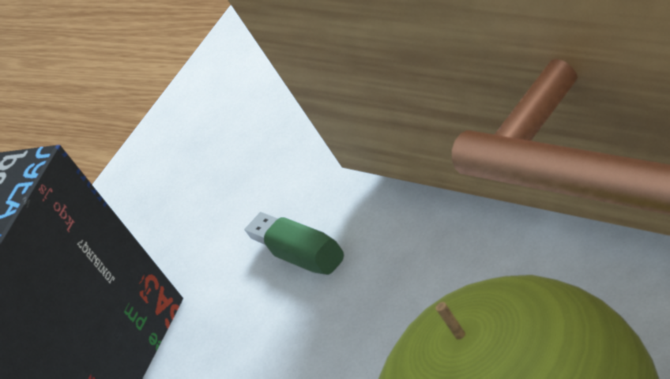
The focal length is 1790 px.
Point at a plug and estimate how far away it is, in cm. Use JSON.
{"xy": [296, 243], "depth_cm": 54.6}
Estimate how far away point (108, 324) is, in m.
0.543
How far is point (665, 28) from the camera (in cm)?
40.1
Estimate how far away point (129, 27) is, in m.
2.501
